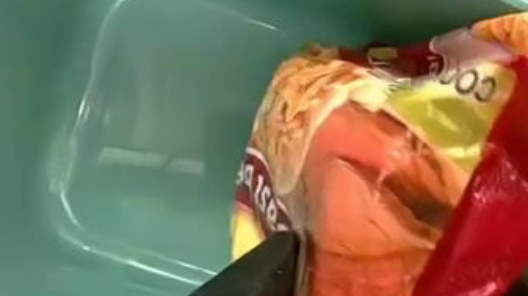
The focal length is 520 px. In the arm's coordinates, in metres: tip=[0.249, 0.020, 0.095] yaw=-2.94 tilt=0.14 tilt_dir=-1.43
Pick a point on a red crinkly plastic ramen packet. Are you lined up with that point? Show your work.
Red crinkly plastic ramen packet: at (447, 160)
Going straight down, the gripper lands at: (389, 258)
Gap right in the image ≈ 0.006 m
Gap up in the image ≈ 0.025 m
Image right, in the arm's axes = (cos(yaw), sin(yaw)) = (cos(-2.94), sin(-2.94)) = (-0.980, -0.200)
Image up, in the arm's axes = (-sin(yaw), cos(yaw)) = (0.200, -0.980)
Move = gap right · image right + gap up · image up = 0.006 · (-0.980, -0.200) + 0.025 · (0.200, -0.980) = (-0.001, -0.026) m
Goal = tip + move = (0.249, 0.020) + (-0.001, -0.026) = (0.248, -0.006) m
Distance to move = √((-0.001)² + (-0.026)²) = 0.026 m
Lined up (within 0.02 m)? 0.026 ≥ 0.02, so no
